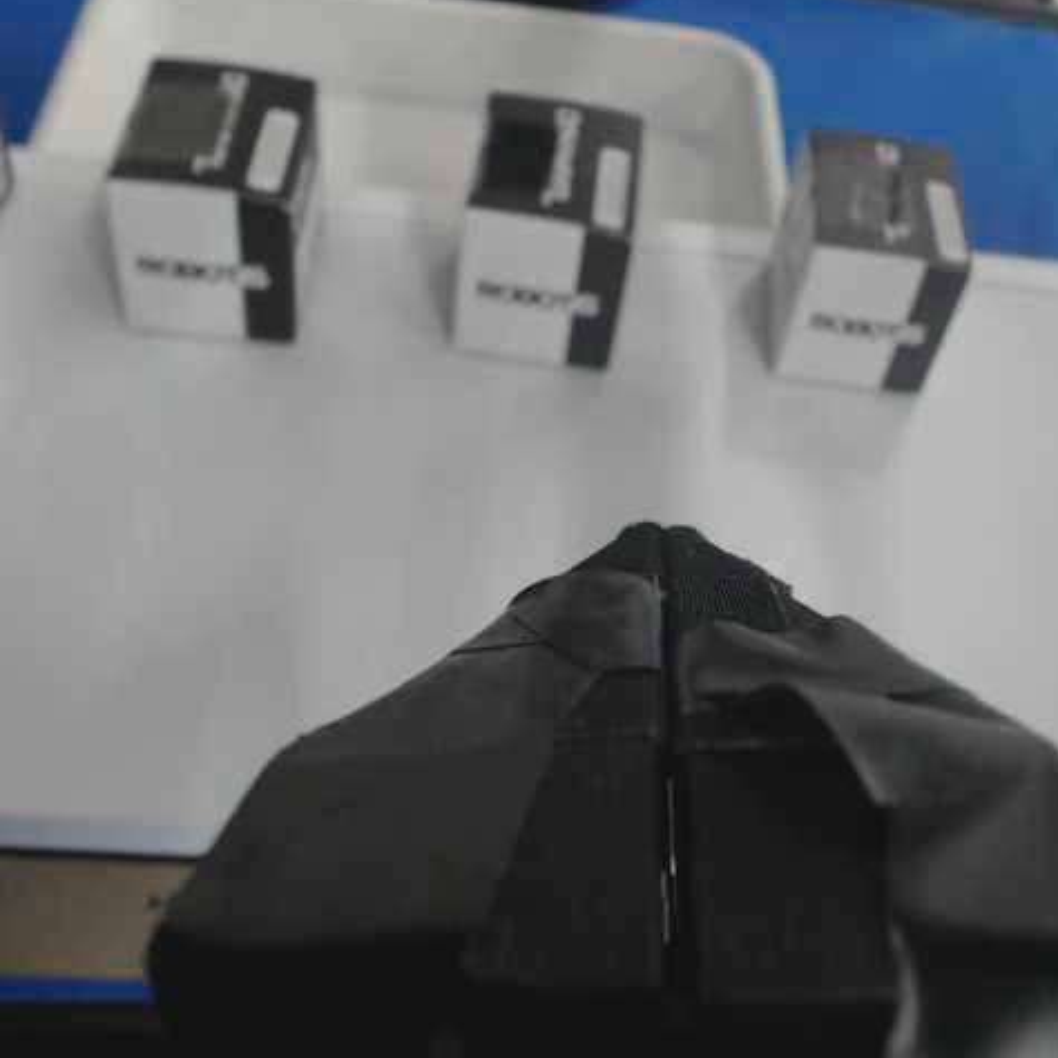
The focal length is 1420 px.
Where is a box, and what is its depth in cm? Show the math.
Location: (210, 193)
Opposite edges: (200, 334), (224, 65)
Size in pixels = sqrt((224 - 200)^2 + (334 - 65)^2) = 270 px
True size: about 7.8 cm
Depth = focal length * true size / size in pixels = 1420 * 7.8 / 270 = 41.0 cm
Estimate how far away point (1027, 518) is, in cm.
43.3
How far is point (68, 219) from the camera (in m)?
0.441
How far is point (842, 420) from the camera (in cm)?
44.5
